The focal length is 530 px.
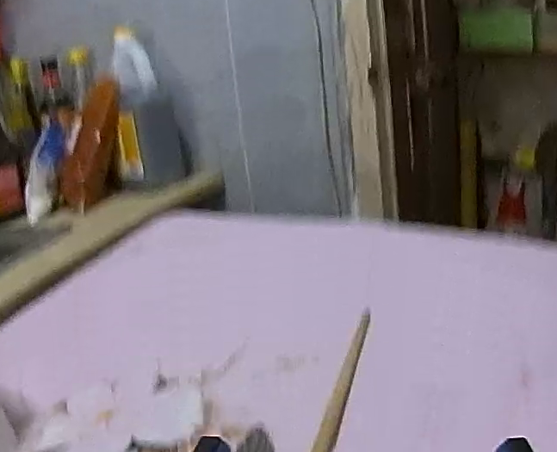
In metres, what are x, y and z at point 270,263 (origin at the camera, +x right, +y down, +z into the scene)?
(-0.006, 0.031, 0.441)

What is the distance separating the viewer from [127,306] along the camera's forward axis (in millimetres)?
413

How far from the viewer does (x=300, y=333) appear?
33.5 centimetres

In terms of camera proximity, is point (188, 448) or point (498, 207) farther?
point (498, 207)

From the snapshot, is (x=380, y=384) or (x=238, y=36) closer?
(x=380, y=384)

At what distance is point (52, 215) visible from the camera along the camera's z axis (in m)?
0.78

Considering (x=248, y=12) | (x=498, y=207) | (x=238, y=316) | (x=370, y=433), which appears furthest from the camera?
(x=498, y=207)

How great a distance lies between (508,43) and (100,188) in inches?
55.52

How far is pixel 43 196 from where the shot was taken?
0.76 metres

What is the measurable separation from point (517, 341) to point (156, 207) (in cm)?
52.1

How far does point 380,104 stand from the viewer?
0.72m

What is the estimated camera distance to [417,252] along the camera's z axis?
42.3cm

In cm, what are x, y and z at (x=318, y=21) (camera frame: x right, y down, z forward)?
(4.7, -28.1, 68.9)

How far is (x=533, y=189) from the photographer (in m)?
1.56

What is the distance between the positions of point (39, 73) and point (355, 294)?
0.83m

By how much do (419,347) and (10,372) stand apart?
292mm

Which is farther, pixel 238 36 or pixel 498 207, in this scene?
pixel 498 207

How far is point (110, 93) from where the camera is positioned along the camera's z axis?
0.74 m

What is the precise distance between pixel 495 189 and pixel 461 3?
0.70 meters

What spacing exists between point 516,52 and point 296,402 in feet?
5.79

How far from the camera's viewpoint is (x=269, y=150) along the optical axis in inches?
30.97

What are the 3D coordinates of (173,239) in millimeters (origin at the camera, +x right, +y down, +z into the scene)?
(-108, 12, 536)

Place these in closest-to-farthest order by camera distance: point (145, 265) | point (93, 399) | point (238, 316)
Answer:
1. point (93, 399)
2. point (238, 316)
3. point (145, 265)
